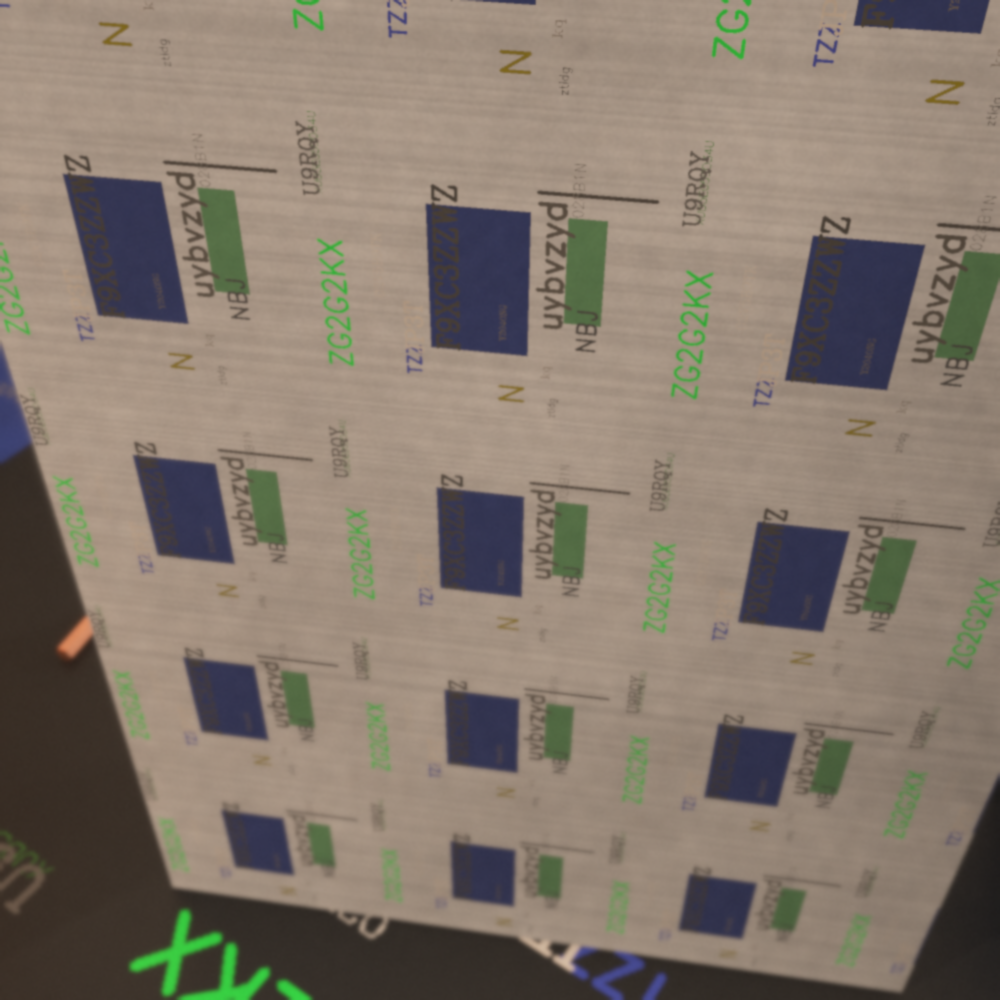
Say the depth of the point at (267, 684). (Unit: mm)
296
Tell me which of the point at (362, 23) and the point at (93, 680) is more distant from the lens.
point at (93, 680)
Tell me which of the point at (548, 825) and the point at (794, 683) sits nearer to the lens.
point at (794, 683)
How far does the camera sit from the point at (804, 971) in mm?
346
